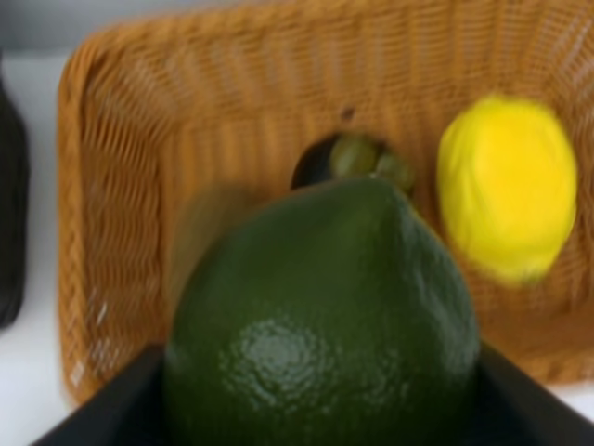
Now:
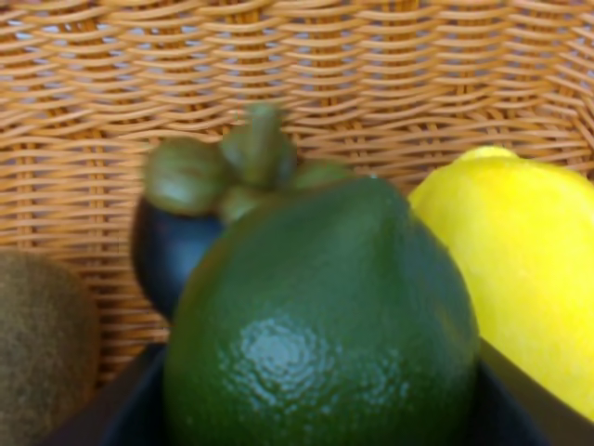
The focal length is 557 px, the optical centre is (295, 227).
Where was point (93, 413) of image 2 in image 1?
on the gripper
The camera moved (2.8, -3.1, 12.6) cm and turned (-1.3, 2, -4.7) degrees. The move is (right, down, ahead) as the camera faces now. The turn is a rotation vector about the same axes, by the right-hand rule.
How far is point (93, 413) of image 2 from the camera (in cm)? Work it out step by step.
Same point in image 1: it moves with the camera, so can't triangulate
Depth: about 9.0 cm
